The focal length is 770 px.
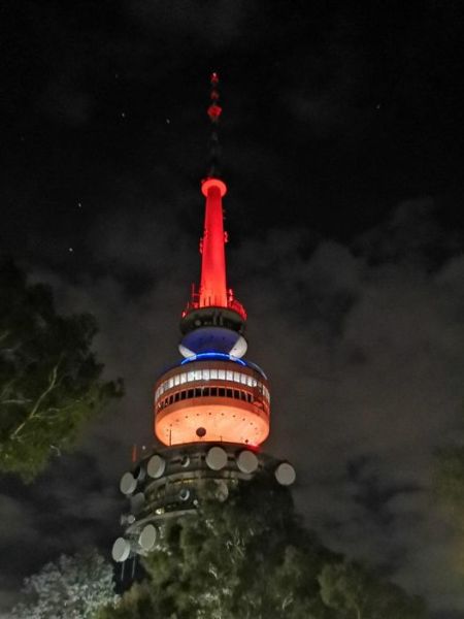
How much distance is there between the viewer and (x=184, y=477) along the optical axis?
77375mm

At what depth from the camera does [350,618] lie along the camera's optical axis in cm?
2995

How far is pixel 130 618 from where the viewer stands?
35875 millimetres

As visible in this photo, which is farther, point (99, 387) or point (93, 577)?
point (93, 577)

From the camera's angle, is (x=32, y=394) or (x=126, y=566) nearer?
(x=32, y=394)

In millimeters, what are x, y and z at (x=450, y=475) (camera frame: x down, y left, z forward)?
(5831, -7684, 27031)

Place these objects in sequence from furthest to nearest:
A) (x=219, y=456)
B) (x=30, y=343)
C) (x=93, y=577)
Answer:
1. (x=219, y=456)
2. (x=93, y=577)
3. (x=30, y=343)

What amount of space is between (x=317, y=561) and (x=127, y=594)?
11.2m

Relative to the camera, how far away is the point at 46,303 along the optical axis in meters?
26.0

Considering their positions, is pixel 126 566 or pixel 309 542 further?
pixel 126 566

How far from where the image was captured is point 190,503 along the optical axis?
2918 inches

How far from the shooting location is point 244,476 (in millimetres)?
76625

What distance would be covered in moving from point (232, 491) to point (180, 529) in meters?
3.14

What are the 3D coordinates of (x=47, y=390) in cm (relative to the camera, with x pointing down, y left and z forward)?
(277, 630, 2627)

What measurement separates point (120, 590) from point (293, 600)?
48.9m

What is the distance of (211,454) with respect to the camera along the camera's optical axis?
250ft

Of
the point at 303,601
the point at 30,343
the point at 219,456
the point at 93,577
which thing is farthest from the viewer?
the point at 219,456

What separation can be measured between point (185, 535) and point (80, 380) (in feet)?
37.8

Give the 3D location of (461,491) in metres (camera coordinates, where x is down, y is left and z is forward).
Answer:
(6.36, -8.01, 26.80)

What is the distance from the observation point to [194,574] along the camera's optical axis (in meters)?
33.8

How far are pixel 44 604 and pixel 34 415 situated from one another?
1056 inches

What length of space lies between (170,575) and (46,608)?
649 inches

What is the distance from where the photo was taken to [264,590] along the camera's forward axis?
32.7 metres
